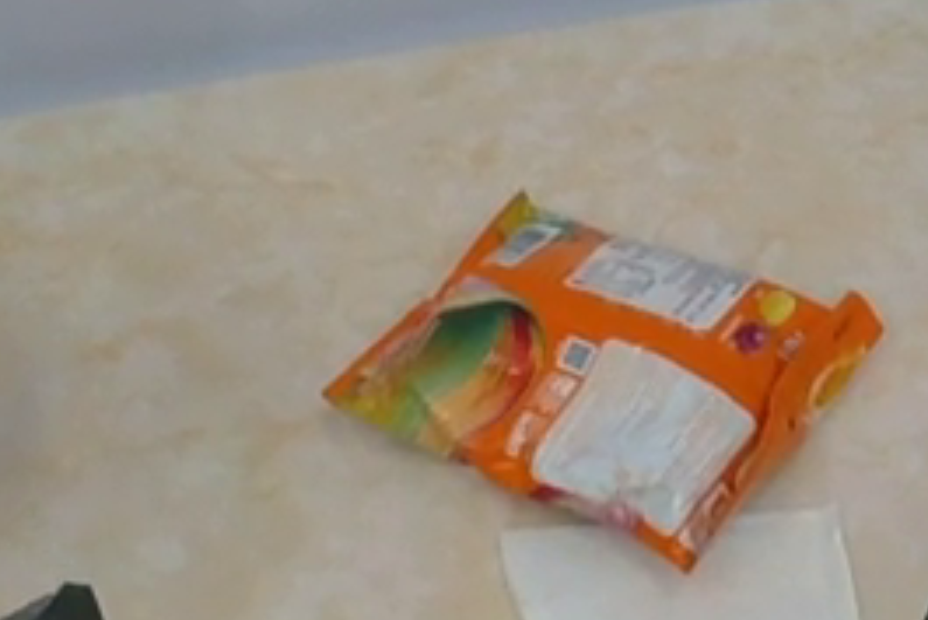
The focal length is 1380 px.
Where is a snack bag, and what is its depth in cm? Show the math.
Pixel: (628, 380)
Opposite edges: (445, 283), (796, 443)
Apparent span = sqrt((796 - 445)^2 + (443 - 283)^2) = 386 px
Actual span: about 14.1 cm
Depth = focal length * actual span / apparent span = 1380 * 14.1 / 386 = 50.4 cm
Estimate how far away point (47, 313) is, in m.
0.557
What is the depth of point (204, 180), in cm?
59.7
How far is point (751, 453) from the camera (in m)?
0.459
